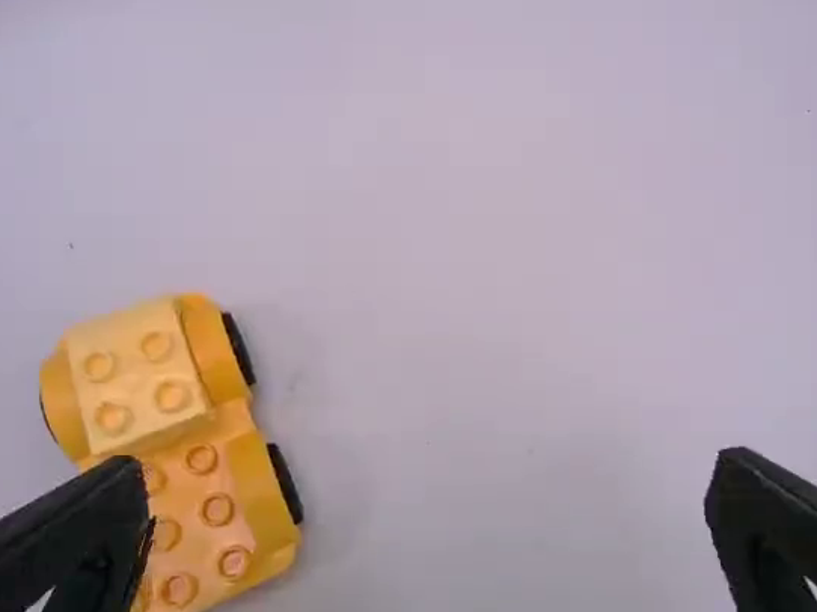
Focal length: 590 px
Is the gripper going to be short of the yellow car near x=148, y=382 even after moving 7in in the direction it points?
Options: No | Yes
No

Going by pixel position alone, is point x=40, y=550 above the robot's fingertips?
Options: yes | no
no

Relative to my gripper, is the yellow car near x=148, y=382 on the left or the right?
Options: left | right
left

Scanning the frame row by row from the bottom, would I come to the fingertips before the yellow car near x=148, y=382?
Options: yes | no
yes

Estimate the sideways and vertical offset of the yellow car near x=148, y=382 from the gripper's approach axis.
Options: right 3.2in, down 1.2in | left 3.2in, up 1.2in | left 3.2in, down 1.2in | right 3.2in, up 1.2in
left 3.2in, down 1.2in

